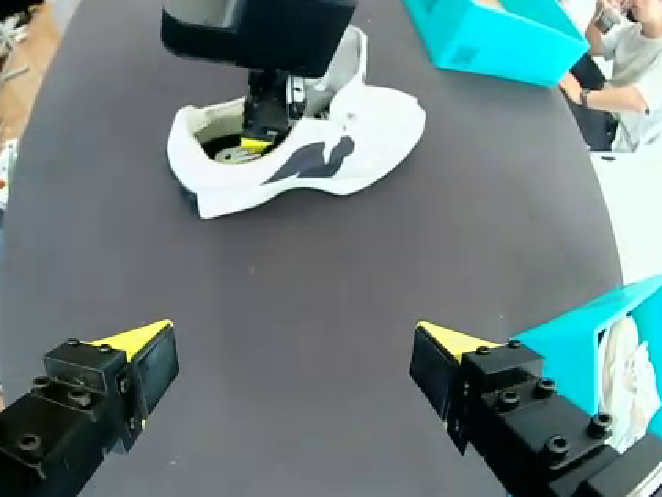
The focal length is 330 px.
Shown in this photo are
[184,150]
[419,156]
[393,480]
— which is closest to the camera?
[184,150]

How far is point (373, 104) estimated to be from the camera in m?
0.318

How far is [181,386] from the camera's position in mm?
292

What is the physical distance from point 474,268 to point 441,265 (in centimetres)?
4.8

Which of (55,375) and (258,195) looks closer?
(55,375)

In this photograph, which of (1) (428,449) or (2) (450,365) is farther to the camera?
(1) (428,449)

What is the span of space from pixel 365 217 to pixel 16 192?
46.3cm

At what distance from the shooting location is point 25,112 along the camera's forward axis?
1.008m

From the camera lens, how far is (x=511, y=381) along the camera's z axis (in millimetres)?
72

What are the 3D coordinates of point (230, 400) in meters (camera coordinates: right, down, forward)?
(-0.096, 0.156, 0.300)

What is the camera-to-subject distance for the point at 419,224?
1.247ft

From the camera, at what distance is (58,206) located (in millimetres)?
300

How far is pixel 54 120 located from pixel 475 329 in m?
0.626

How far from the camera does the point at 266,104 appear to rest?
0.190 metres

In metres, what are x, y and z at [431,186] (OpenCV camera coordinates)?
(0.127, -0.075, 0.396)

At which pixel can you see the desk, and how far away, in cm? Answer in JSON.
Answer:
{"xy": [439, 222], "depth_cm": 38.6}

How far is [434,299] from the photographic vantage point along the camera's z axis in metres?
0.363

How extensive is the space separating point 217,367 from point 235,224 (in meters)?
0.152
